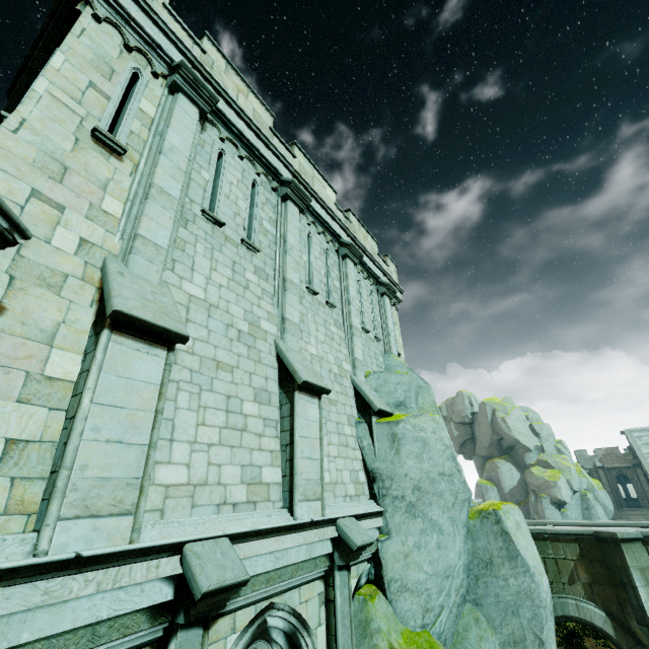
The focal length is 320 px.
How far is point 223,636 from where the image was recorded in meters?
4.13

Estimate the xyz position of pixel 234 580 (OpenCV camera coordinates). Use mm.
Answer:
(-997, 2843, 3604)

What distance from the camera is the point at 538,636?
6.83m

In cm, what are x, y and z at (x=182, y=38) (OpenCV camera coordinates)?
(-305, -614, 696)

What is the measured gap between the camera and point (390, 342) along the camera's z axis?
504 inches

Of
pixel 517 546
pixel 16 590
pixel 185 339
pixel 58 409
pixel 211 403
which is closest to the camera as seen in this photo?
pixel 16 590

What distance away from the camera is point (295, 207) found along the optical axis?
934cm

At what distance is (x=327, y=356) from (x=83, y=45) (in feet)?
24.8

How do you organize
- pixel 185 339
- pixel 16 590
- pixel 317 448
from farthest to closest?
pixel 317 448, pixel 185 339, pixel 16 590

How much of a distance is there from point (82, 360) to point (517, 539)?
31.5ft

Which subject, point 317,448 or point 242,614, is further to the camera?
point 317,448

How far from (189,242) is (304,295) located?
11.7ft

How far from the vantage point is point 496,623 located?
7.12 m

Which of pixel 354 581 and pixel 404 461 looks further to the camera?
pixel 404 461

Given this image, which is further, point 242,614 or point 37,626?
point 242,614

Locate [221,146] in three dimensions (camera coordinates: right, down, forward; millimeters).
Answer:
(-2421, -4186, 7633)

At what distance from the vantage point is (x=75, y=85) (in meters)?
5.02

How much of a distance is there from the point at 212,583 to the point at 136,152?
21.1 ft

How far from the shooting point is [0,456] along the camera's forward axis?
9.68 feet

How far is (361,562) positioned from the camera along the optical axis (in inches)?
271

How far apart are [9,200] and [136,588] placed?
451 cm

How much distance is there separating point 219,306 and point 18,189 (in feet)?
9.85

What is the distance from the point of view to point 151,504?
3824mm
